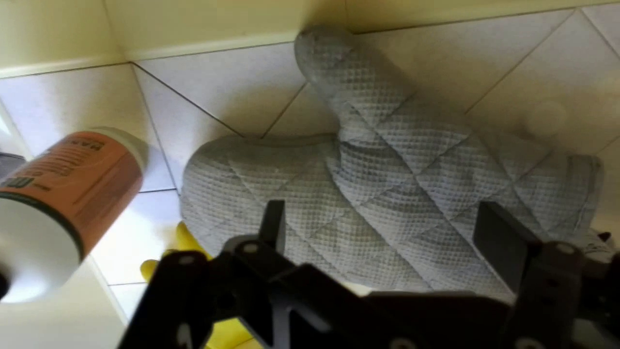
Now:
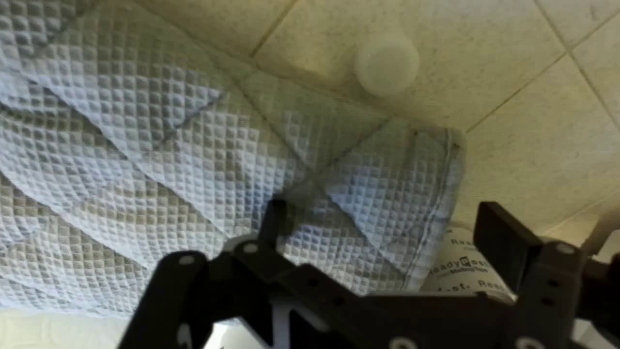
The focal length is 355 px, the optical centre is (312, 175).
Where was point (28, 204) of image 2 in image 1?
[342, 200]
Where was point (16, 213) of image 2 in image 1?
[336, 205]
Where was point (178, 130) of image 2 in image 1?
[441, 156]
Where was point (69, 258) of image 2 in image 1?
[353, 234]
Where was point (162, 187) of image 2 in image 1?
[422, 190]
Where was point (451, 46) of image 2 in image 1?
[585, 107]
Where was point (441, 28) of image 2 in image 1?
[580, 97]
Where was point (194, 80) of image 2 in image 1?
[455, 130]
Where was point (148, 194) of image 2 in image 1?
[415, 194]
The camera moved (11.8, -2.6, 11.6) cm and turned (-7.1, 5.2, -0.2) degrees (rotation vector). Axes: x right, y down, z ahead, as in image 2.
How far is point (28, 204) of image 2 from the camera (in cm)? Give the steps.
In image 1: (342, 200)
Lens distortion: small
Without the rotation = (342, 200) rotated by (7.1, -5.2, 0.2) degrees = (310, 156)
Parallax in x = 310 - 28 = 282 px
Pixels from centre = 310 - 312 = -2 px
Depth = (focal length · move right - pixels from centre · move ahead) / parallax = (355 · 11.8 - (-2) · 11.6) / 282 = (4189 - (-23.2)) / 282 = 4212.2 / 282 = 14.9 cm
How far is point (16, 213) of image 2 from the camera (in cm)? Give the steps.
In image 1: (336, 205)
Lens distortion: small
Without the rotation = (336, 205) rotated by (7.1, -5.2, 0.2) degrees = (304, 161)
Parallax in x = 304 - 16 = 288 px
Pixels from centre = 304 - 312 = -8 px
Depth = (focal length · move right - pixels from centre · move ahead) / parallax = (355 · 11.8 - (-8) · 11.6) / 288 = (4189 - (-92.8)) / 288 = 4281.8 / 288 = 14.9 cm
